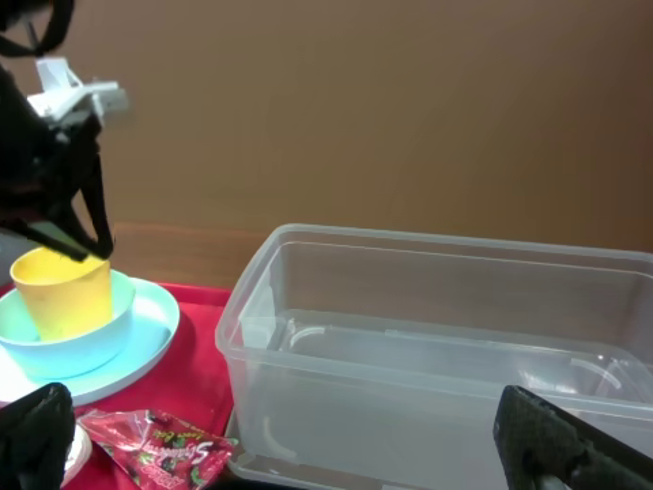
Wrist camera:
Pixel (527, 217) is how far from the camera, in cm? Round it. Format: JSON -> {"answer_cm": 59}
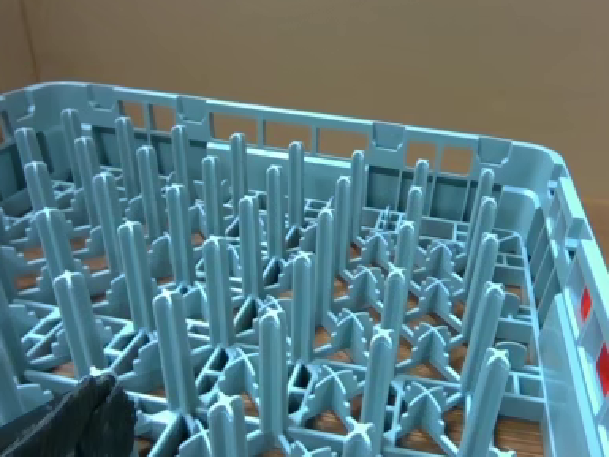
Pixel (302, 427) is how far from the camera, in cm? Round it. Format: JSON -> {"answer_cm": 28}
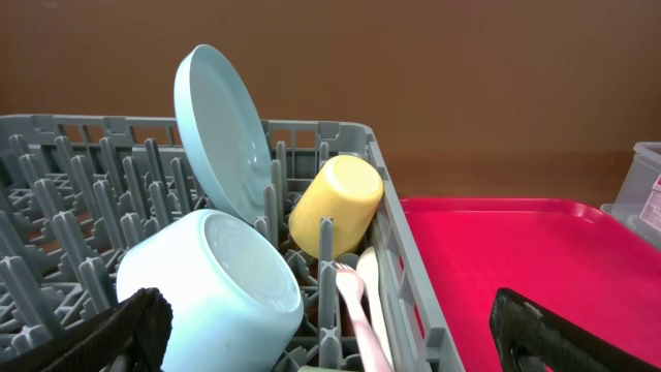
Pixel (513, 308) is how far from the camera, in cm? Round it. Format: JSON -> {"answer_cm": 8}
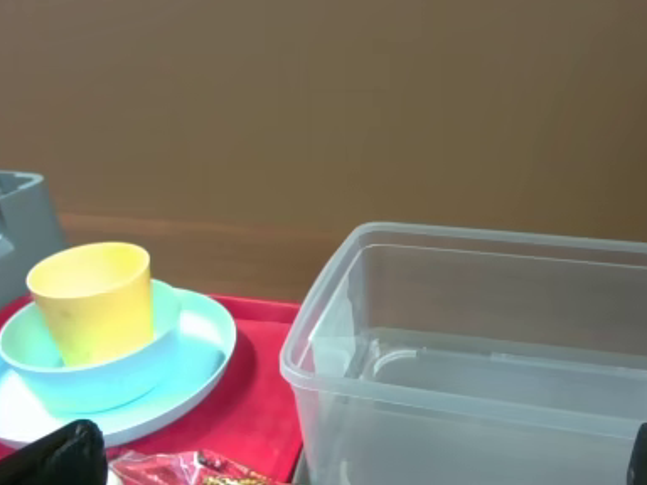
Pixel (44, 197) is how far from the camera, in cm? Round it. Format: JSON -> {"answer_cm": 53}
